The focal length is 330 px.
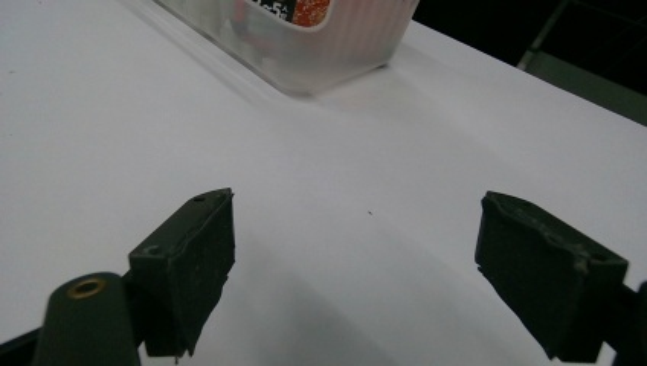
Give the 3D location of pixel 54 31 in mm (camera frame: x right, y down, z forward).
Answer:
(-200, -113, 245)

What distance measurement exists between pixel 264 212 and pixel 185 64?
0.488ft

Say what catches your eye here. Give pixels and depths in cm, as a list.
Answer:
- tabletop (366, 189): 19.0 cm
- bin (321, 52): 21.6 cm

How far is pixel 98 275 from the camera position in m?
0.064

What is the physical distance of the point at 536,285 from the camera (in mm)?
74

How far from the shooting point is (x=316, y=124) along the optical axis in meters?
0.225

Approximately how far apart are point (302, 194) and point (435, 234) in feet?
0.242

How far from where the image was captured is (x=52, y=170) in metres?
0.161

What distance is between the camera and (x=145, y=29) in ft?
0.886

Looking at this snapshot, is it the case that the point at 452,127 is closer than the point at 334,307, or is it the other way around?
the point at 334,307

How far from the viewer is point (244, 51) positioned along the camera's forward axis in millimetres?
243

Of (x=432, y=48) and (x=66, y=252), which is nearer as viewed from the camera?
(x=66, y=252)

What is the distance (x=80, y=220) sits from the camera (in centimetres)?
14.5

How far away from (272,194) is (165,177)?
5.5 cm

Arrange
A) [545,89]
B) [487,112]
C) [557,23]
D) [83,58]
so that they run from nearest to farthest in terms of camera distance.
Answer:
1. [83,58]
2. [487,112]
3. [545,89]
4. [557,23]

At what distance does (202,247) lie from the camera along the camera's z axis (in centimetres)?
7.5

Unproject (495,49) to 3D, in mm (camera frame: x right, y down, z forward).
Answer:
(754, -584, 1443)

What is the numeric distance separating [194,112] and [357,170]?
0.110 meters
